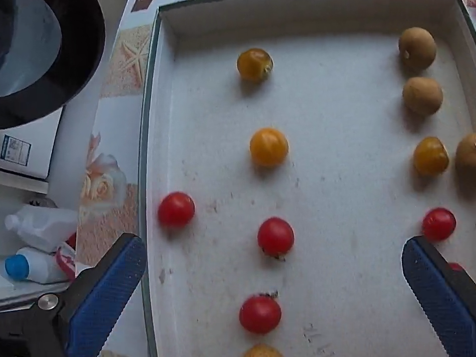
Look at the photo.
- What's the grasp width for the yellow tomato at (268, 142) (centimetres)? Digits only.
= 2
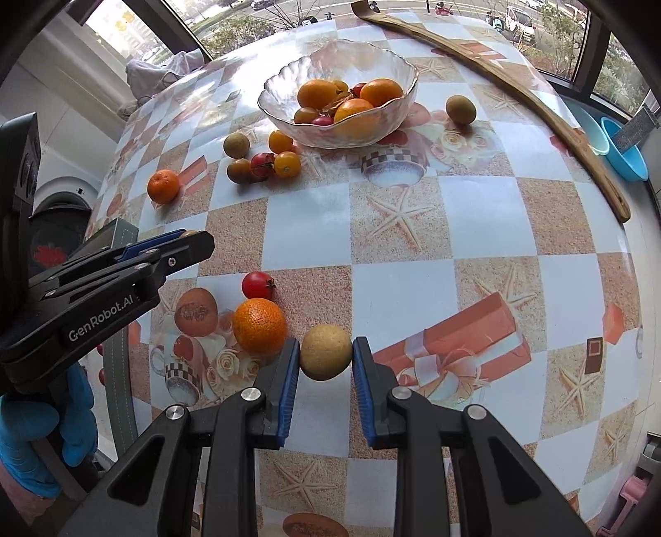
- What's the grasp width for the tan round fruit at (326, 353) (centimetres)? Digits only.
= 2
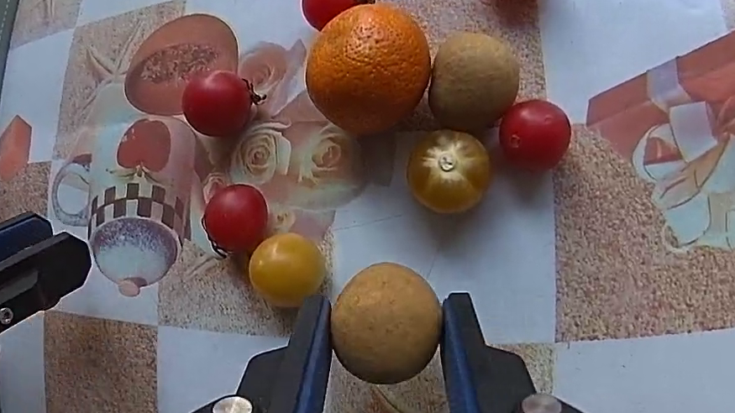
- What's the grasp width for the orange at (370, 65) (centimetres)? Digits only.
= 4
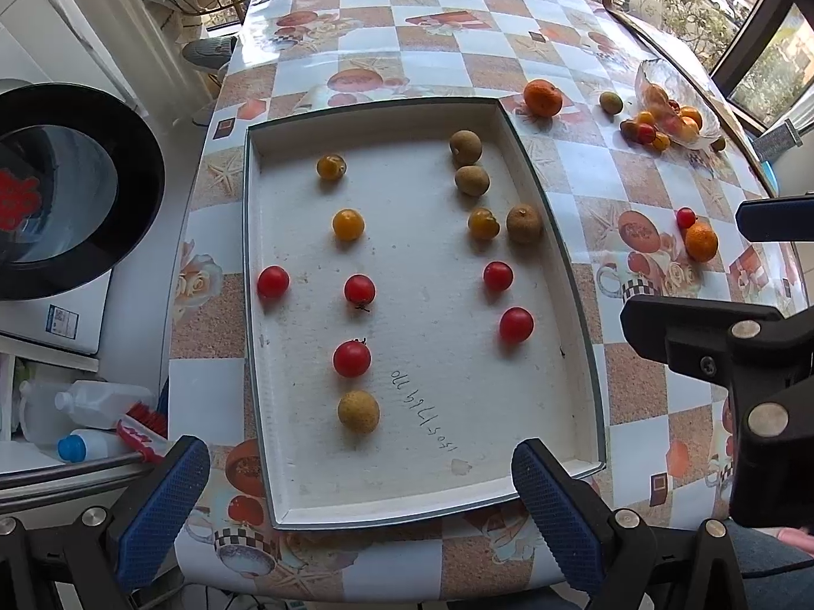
- What's the grasp width for the red tomato at (353, 358) (centimetres)? Digits only.
= 2
